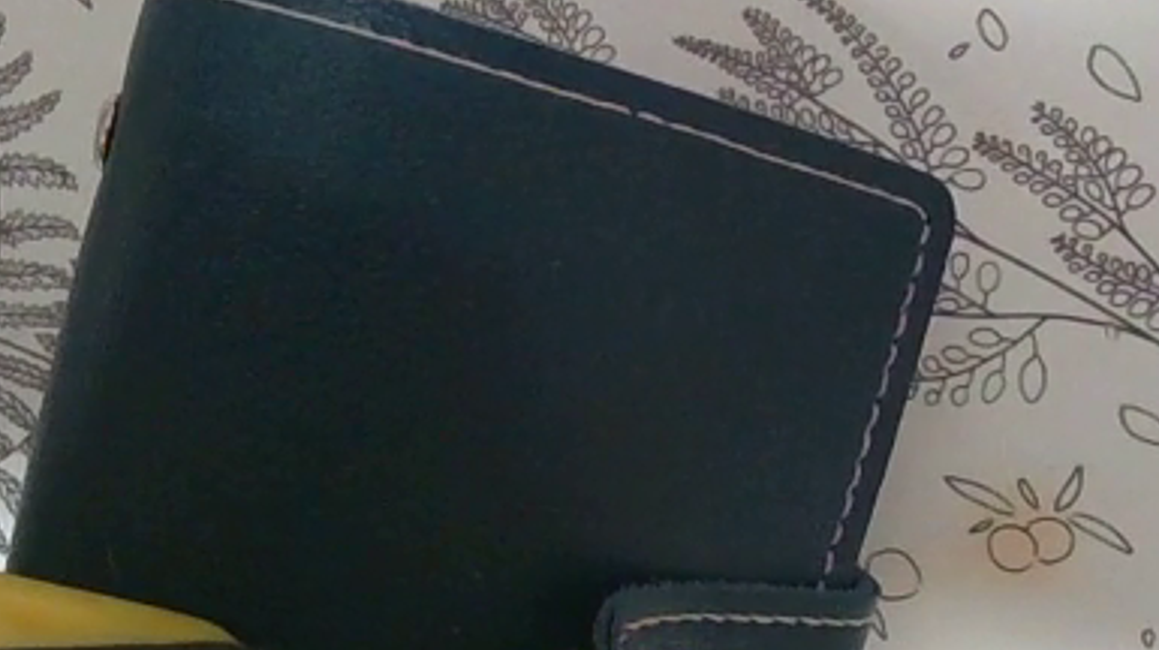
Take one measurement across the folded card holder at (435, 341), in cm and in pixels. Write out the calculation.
Physical size ≈ 7.4 cm
Edges: (66, 320), (871, 513)
Size in pixels = √((871 - 66)² + (513 - 320)²) = 828 px
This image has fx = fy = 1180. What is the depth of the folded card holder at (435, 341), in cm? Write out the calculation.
Depth = focal length × physical size / size in pixels = 1180 × 7.4 / 828 = 10.5 cm
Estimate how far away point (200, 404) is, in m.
0.095
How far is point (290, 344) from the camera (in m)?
0.095
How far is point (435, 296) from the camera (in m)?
0.096
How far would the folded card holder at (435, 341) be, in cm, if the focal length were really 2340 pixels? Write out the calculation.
Depth = focal length × physical size / size in pixels = 2340 × 7.4 / 828 = 20.9 cm
